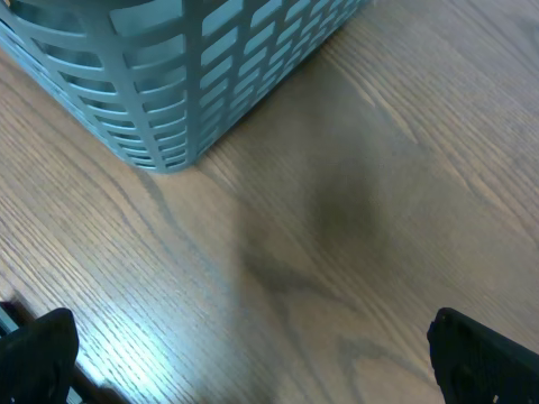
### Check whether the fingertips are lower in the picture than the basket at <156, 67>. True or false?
True.

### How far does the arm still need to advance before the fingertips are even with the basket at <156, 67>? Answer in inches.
Around 3.8 inches to go.

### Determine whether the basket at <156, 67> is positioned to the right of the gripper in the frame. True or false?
false

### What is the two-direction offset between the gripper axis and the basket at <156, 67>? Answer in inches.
Shift 1.6 inches left and 2.2 inches up.

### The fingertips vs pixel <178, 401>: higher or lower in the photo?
The fingertips are higher in the photo.

